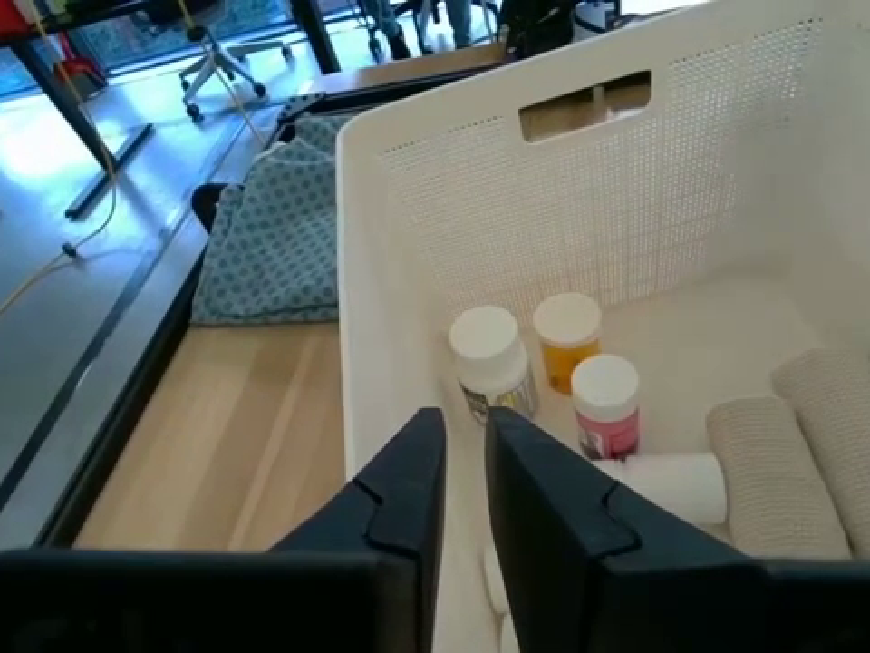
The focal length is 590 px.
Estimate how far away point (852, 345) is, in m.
0.379
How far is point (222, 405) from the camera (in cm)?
53.3
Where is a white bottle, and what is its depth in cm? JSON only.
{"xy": [486, 343], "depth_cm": 37.2}
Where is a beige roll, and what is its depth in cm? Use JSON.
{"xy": [783, 519], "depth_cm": 30.6}
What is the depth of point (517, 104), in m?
0.350
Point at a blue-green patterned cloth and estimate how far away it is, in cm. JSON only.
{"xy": [269, 263], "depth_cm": 59.8}
